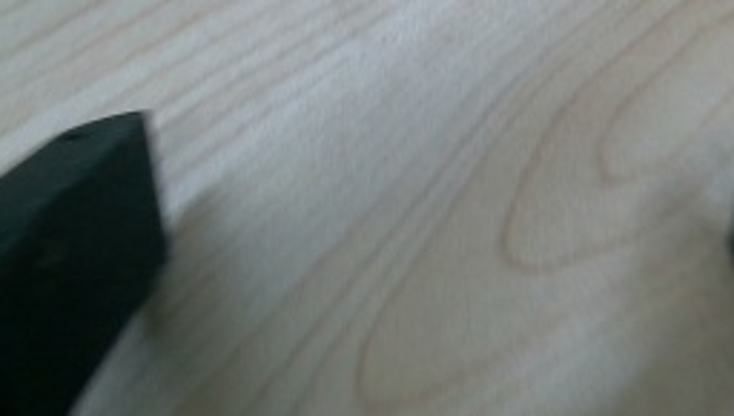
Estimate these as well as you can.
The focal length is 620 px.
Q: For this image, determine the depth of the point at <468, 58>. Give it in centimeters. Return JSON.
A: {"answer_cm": 10.7}
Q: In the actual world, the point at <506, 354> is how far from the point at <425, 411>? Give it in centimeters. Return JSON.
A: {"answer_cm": 1.4}
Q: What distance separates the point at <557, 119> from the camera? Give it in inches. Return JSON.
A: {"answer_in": 4.0}
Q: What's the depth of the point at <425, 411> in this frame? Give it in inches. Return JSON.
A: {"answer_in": 3.6}
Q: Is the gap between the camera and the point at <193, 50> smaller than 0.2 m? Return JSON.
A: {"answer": true}
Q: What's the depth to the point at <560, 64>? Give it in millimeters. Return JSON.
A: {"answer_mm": 106}
